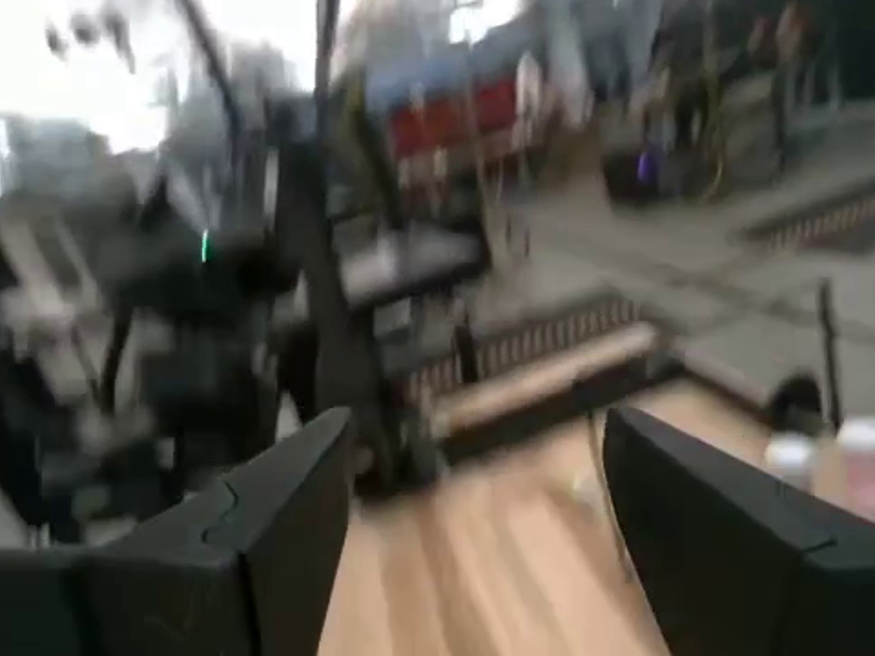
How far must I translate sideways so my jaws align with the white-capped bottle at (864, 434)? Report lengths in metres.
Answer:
Right: 0.270 meters
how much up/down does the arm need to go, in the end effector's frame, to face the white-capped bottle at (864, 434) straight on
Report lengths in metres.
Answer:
Down: 0.138 meters
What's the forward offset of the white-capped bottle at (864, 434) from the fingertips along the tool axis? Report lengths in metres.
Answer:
0.232 meters
